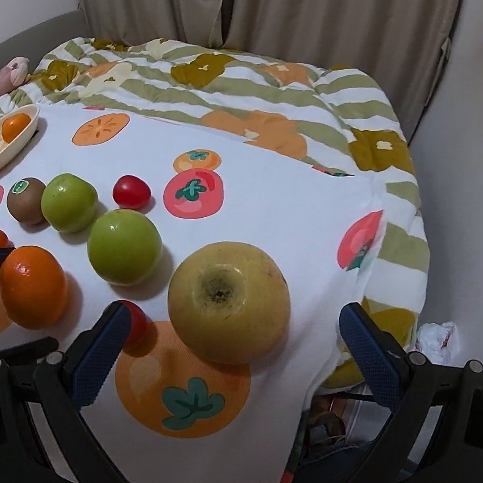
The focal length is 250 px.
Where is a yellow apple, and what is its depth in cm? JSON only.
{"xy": [228, 306], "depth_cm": 11.3}
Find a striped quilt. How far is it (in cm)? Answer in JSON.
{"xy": [232, 76], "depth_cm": 68.0}
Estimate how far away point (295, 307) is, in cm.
16.8
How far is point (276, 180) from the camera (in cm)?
24.2
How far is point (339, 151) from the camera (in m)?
0.539
